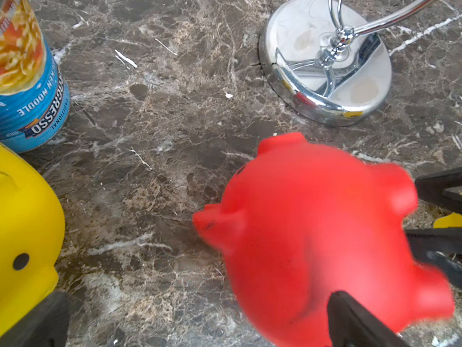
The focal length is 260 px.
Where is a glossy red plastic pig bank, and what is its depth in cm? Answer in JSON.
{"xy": [304, 223], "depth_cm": 12.4}
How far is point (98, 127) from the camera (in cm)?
22.1
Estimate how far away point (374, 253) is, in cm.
12.0
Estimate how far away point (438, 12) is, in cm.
36.4
